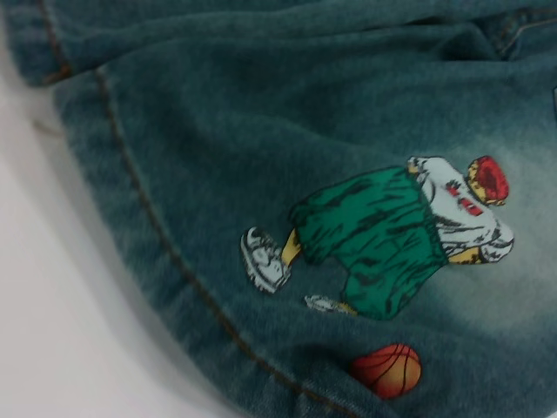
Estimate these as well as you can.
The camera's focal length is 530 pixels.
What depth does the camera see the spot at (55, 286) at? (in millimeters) 158 mm
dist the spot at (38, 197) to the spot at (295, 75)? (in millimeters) 100 mm
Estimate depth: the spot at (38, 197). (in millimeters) 163 mm
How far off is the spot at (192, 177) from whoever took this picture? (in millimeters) 172 mm
